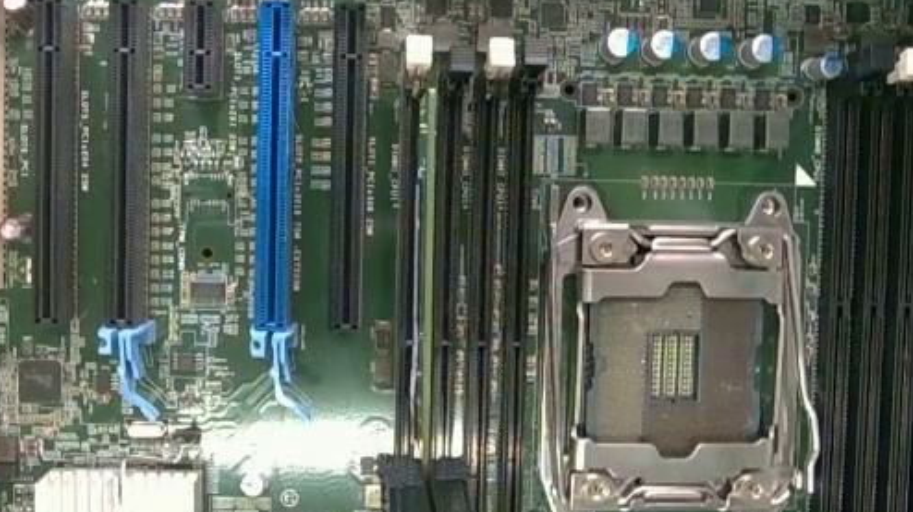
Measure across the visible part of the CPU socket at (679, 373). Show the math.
Real size ≈ 8.4 cm
Opposite edges: (679, 222), (679, 511)
Size in pixels = 511 - 222 = 289 px
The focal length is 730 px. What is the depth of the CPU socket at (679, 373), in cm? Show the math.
Distance = focal length * real size / size in pixels = 730 * 8.4 / 289 = 21.2 cm
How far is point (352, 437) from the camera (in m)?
0.212
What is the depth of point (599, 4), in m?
0.211
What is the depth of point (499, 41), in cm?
19.2
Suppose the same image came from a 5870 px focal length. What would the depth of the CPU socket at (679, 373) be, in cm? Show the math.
Distance = focal length * real size / size in pixels = 5870 * 8.4 / 289 = 170.6 cm
